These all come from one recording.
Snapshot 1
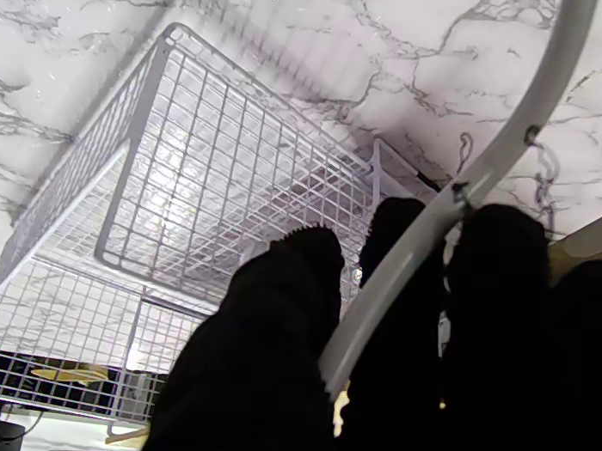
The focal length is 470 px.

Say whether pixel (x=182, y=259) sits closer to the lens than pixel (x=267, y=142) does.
no
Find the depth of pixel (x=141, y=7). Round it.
11 in
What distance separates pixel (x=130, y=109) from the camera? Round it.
10 in
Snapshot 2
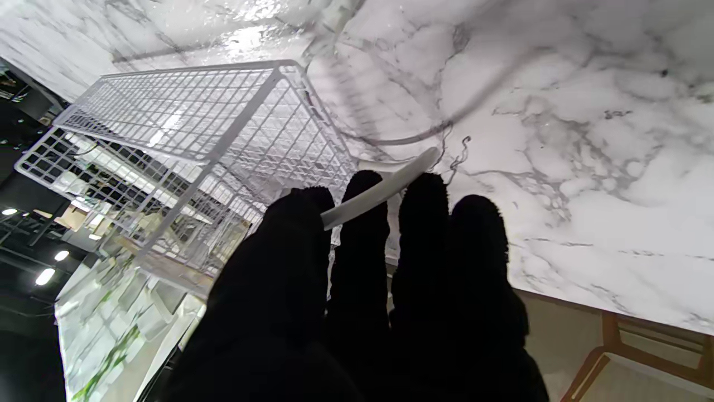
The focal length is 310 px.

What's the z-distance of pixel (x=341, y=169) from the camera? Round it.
13 in
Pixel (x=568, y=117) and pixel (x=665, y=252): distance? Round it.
5 in
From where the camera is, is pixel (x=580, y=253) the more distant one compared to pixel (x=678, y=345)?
no
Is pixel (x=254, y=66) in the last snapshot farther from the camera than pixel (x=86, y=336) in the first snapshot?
no
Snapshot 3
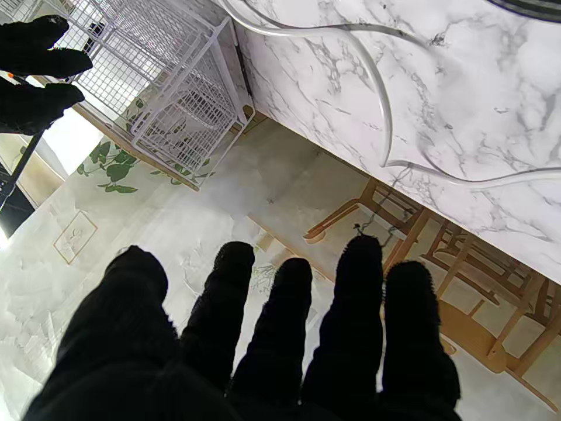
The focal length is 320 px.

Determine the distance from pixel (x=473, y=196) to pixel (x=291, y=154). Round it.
20 in
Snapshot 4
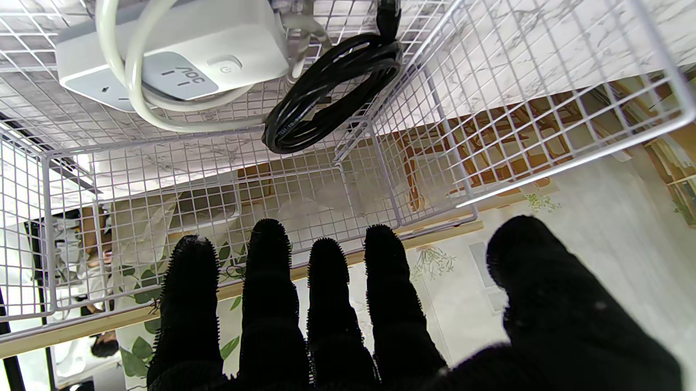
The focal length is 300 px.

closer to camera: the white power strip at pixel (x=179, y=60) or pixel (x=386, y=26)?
the white power strip at pixel (x=179, y=60)
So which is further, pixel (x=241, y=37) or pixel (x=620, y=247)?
pixel (x=620, y=247)
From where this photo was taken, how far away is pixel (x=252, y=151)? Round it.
17 in
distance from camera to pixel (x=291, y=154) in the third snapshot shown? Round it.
32 in
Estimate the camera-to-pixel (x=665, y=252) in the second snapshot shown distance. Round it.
8 in
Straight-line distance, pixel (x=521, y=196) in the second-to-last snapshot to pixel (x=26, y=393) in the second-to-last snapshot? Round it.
41 in
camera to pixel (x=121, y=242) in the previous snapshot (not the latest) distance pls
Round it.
32 in
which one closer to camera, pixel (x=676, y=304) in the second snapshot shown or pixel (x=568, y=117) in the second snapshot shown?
pixel (x=568, y=117) in the second snapshot shown
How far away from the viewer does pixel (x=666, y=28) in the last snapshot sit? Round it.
15 in
